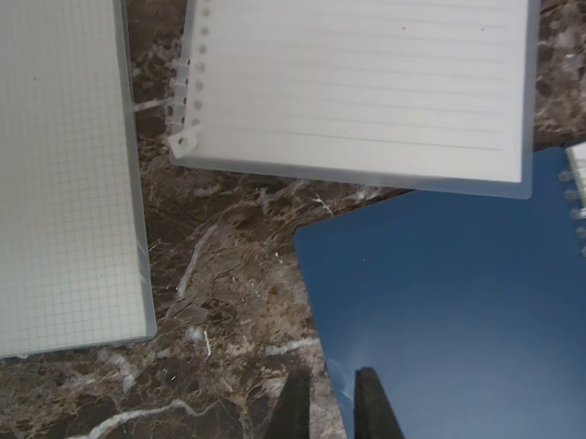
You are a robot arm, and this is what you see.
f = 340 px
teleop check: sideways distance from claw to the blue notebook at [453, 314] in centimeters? From here, 6.4 cm to the right.
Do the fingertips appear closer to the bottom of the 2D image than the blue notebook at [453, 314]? Yes.
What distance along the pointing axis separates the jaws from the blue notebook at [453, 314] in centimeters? 7.1 cm.
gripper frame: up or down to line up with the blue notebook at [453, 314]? It's down in the gripper's frame.
